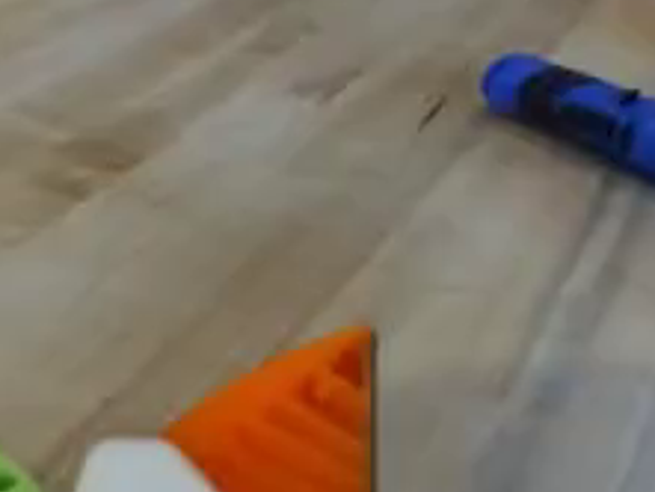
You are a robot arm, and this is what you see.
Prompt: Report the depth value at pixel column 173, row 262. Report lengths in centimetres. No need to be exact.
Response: I'd estimate 49 cm.

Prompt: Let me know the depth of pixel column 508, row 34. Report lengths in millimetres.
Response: 780 mm, roughly.

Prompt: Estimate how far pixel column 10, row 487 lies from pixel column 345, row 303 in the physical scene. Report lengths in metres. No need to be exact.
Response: Roughly 0.18 m in a straight line.

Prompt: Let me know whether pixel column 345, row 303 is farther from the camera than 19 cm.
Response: Yes

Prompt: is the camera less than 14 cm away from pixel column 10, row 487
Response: No

